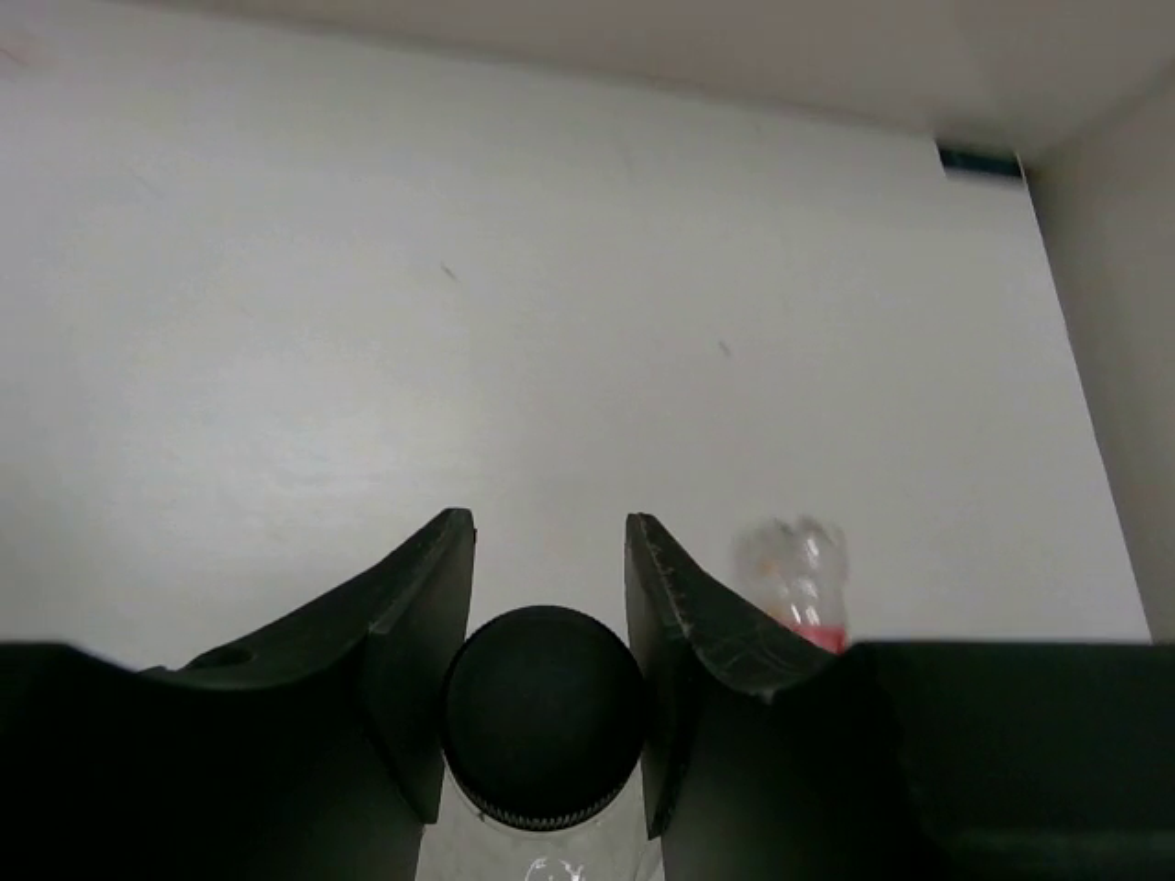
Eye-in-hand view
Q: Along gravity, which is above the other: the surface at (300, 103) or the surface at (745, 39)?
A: the surface at (745, 39)
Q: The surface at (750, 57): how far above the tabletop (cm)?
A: 2.4 cm
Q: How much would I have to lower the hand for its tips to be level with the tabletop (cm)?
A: 27.8 cm
